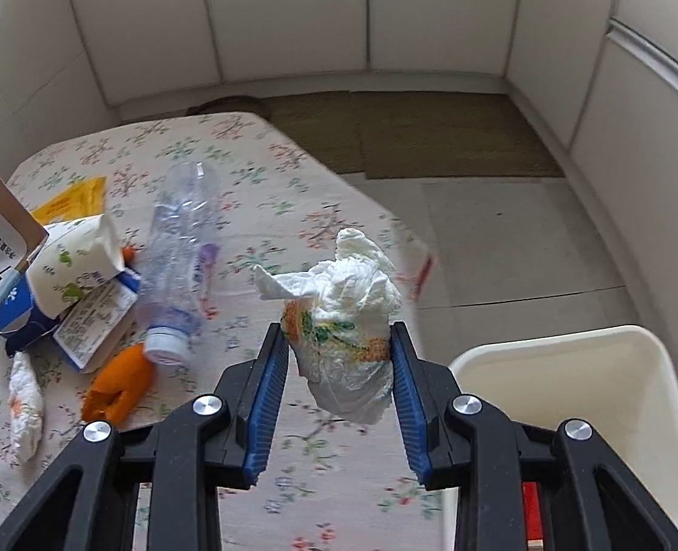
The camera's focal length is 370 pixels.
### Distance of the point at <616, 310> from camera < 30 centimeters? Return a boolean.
false

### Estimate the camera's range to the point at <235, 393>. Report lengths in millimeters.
86 millimeters

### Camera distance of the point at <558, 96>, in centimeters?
65.4 centimeters

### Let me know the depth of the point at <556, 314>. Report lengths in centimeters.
55.2 centimeters

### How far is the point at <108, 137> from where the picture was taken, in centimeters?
43.1 centimeters

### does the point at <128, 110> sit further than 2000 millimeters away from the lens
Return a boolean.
false

